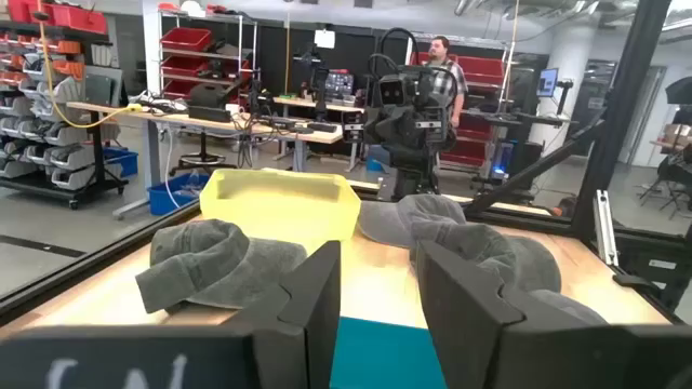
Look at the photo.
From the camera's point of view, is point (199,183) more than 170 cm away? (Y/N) Y.
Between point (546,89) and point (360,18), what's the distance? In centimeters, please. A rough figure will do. 258 cm.
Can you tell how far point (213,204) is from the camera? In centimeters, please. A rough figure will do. 59 cm.
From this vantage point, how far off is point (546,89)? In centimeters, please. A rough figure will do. 376 cm.
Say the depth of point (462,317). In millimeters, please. 72 mm.
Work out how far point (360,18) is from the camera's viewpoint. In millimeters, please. 4795 mm.
